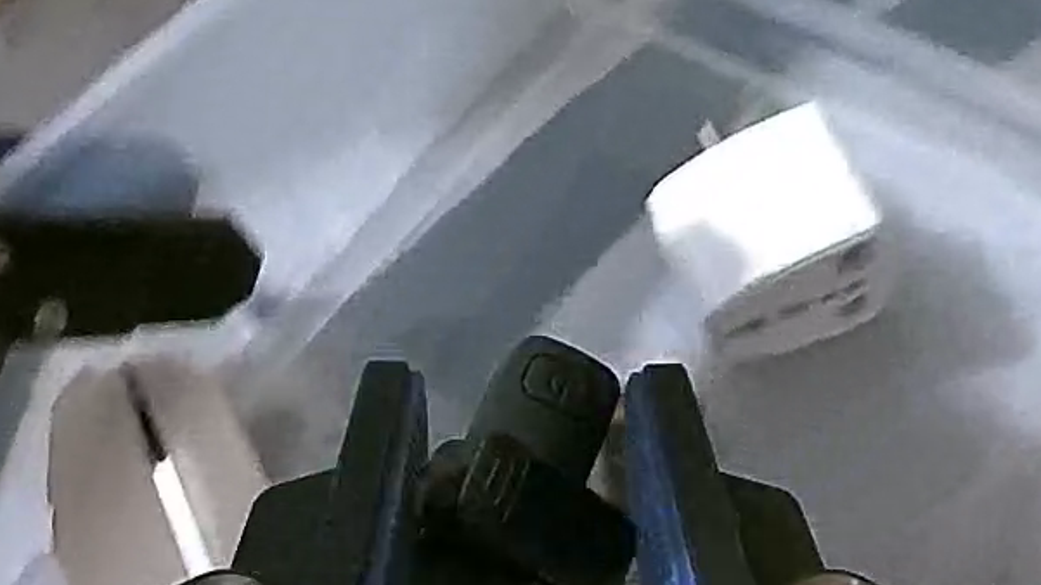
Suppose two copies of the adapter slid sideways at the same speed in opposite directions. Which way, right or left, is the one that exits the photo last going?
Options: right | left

left

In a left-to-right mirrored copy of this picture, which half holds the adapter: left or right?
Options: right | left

left

